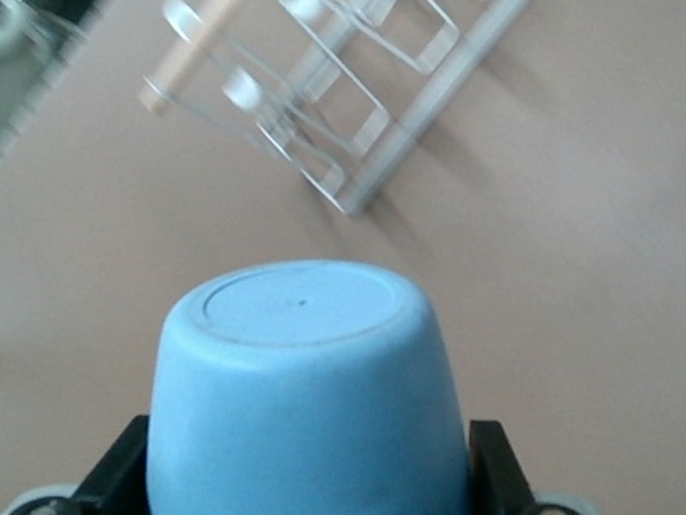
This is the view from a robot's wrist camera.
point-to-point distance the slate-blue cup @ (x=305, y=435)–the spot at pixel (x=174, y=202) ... 0.570 metres
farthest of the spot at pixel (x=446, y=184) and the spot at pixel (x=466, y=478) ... the spot at pixel (x=446, y=184)
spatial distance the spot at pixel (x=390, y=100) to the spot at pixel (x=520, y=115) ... 0.115 metres
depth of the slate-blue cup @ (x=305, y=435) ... 0.122 metres
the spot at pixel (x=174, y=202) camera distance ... 0.661 metres
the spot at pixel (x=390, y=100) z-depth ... 0.538 metres
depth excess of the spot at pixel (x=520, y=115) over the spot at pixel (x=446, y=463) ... 0.337 metres
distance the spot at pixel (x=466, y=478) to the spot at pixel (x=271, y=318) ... 0.054 metres
